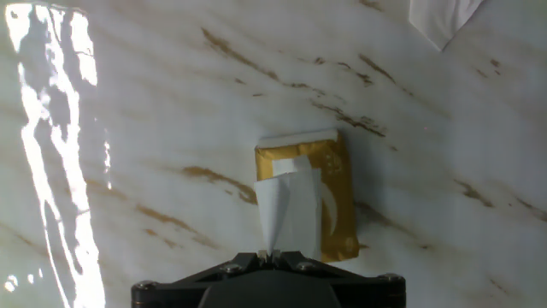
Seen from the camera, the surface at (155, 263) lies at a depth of 46.5 cm.
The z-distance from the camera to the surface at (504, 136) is 41.5 cm.
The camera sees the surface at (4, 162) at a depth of 44.9 cm.
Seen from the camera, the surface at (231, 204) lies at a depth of 44.6 cm.
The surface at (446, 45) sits 39.9 cm from the camera.
